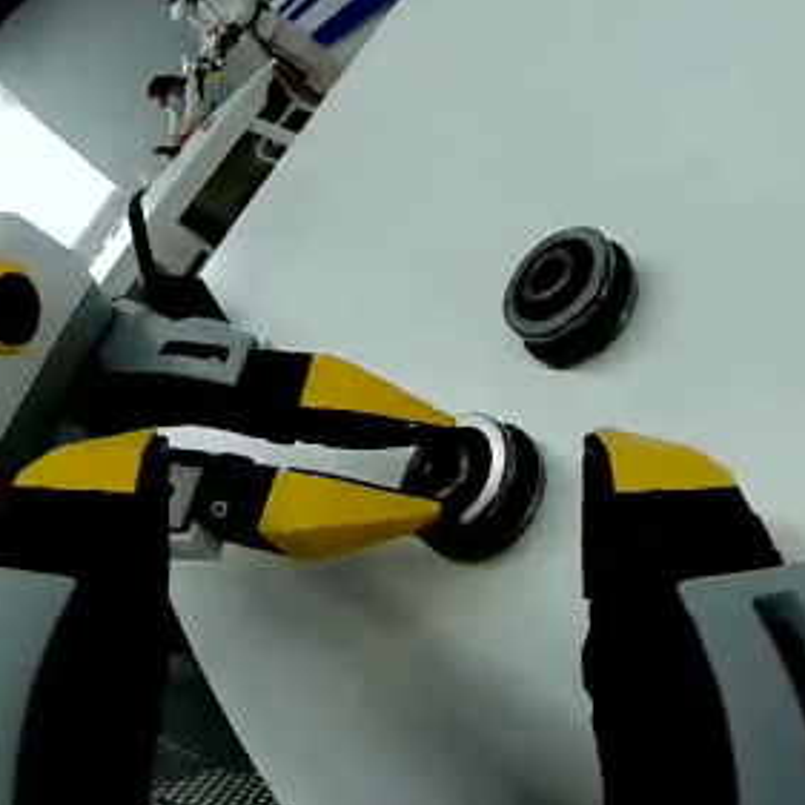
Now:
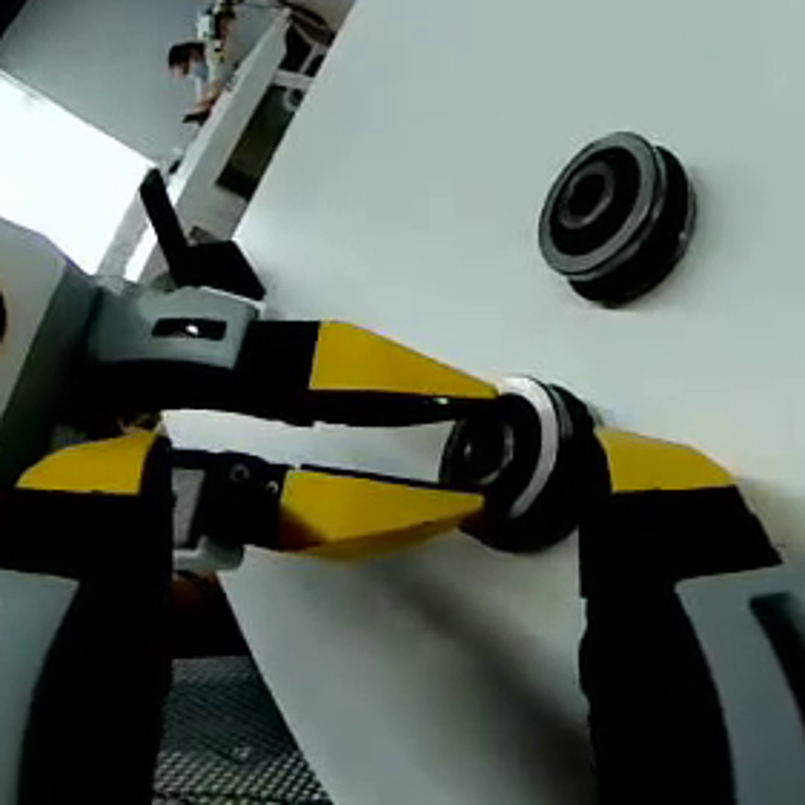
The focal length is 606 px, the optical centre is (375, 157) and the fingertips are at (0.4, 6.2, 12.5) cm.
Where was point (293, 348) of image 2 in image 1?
[288, 373]
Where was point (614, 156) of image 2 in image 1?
[574, 245]
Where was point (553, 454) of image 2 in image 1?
[498, 478]
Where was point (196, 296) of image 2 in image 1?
[203, 325]
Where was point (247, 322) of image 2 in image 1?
[248, 349]
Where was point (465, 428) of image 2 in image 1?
[425, 453]
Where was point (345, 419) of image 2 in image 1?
[321, 440]
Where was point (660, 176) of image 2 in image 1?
[610, 265]
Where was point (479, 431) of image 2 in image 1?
[439, 454]
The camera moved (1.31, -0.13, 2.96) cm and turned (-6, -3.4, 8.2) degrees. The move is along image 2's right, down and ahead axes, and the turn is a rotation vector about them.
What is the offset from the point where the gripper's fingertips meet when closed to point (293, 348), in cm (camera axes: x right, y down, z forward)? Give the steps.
In image 1: (288, 373)
Lens distortion: small
With the camera's turn undone = (288, 373) rotated by (6, 3.4, -8.2) degrees = (353, 310)
Parallax in x = 353 - 293 = 60 px
Pixels from centre = 353 - 375 = -22 px
Depth = (focal length × move right - pixels from centre × move ahead) / parallax = (606 × 1.31 - (-22) × 2.96) / 60 = (793.86 - (-65.12)) / 60 = 858.98 / 60 = 14.3 cm
Right of the camera ≈ -2.0 cm
Down from the camera ≈ 4.7 cm
Offset = (right, down, depth) - fingertips = (-2.0, 4.7, 14.3) - (0.4, 6.2, 12.5) = (-2.4, -1.5, 1.8) cm
Is that point where the fingertips would close? no
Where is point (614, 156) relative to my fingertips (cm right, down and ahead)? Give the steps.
In image 1: (574, 245)
Lens distortion: small
With the camera's turn undone = (574, 245) rotated by (6, 3.4, -8.2) degrees = (619, 150)
Parallax in y = 150 - 156 = -6 px, too small to triangulate
Depth by eye ≈ 14.7 cm
Right of the camera ≈ 6.1 cm
Down from the camera ≈ 0.0 cm
Offset = (right, down, depth) - fingertips = (6.1, 0.0, 14.7) - (0.4, 6.2, 12.5) = (5.7, -6.2, 2.2) cm
Is that point where the fingertips would close? no
